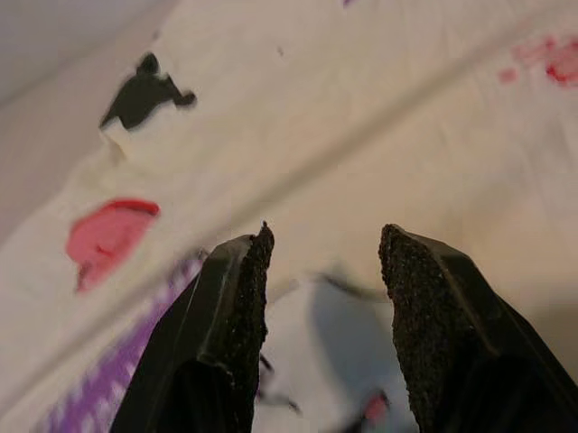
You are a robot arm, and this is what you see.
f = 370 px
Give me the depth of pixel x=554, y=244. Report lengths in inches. It's roughly 4.5 in from the lens.
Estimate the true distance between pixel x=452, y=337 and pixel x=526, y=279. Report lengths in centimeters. The distance is about 6.0 cm.
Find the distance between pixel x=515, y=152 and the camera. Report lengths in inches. Looks like 5.6 in.
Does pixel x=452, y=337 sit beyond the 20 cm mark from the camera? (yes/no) No
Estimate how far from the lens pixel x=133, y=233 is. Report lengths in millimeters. 233 mm or so.
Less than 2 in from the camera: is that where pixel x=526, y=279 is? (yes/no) No
